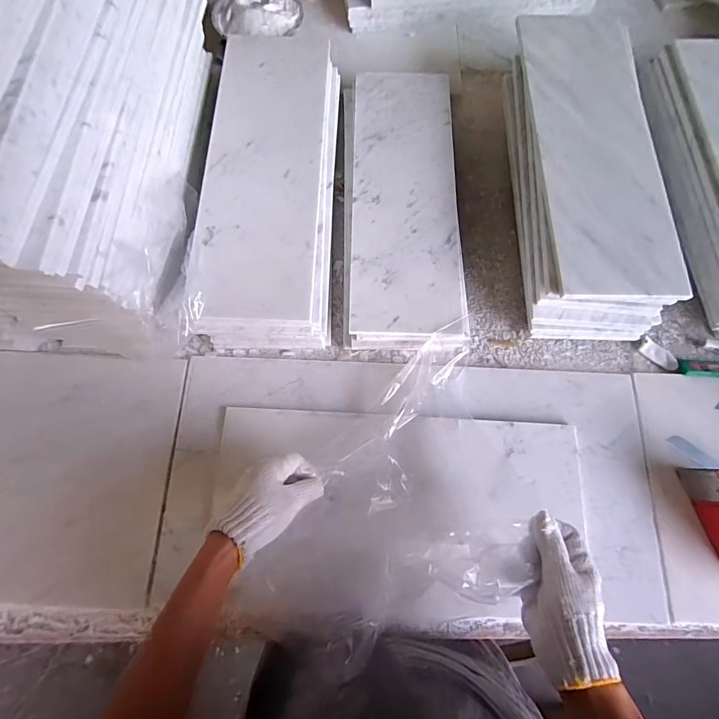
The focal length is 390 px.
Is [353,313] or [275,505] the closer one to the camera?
[275,505]

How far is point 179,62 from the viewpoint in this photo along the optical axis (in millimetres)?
501

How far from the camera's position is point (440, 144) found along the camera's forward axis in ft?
2.004

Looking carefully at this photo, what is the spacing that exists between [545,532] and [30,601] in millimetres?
594

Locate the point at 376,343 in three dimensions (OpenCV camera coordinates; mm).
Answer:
(24, -22, 531)

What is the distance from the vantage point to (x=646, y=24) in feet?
2.562

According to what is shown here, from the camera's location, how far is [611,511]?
495 millimetres

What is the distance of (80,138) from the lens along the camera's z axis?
1.108ft

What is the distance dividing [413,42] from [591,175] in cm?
46.8

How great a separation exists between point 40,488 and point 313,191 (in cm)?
50.8

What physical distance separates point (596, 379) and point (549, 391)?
0.229 feet

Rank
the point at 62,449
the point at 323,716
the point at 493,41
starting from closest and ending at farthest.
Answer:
the point at 323,716, the point at 62,449, the point at 493,41

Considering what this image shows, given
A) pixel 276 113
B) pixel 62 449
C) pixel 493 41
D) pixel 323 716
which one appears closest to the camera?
pixel 323 716

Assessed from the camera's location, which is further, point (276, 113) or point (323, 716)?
point (276, 113)

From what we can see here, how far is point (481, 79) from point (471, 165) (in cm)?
19.8

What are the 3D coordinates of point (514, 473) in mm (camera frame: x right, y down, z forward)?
(196, 144, 497)

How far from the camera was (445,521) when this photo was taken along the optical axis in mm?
461

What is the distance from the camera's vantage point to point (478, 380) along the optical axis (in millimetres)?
536

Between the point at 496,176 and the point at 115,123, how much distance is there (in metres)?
0.540

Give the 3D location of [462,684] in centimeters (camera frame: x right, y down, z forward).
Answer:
(9.0, 28.4, 34.3)

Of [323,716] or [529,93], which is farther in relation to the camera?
[529,93]

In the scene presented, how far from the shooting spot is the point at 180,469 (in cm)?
50.4

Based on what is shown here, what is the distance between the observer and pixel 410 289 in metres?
0.539
